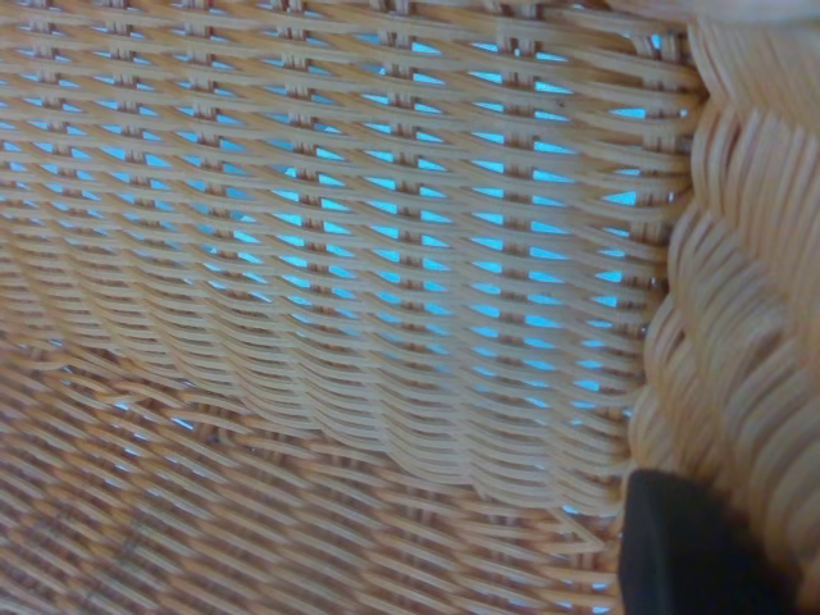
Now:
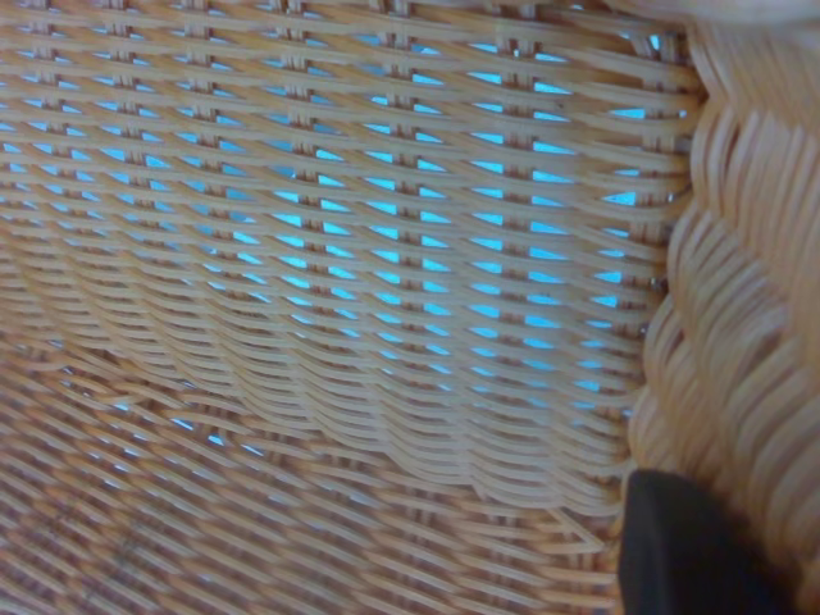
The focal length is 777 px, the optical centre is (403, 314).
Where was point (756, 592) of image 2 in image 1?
on the gripper
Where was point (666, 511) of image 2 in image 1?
on the gripper
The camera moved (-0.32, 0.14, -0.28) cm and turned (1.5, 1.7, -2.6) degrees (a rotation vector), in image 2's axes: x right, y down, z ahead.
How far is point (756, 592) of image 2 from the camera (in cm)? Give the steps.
In image 1: it moves with the camera, so can't triangulate
Estimated depth: about 8.9 cm
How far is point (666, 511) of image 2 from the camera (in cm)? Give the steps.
In image 1: it moves with the camera, so can't triangulate
Estimated depth: about 10.7 cm
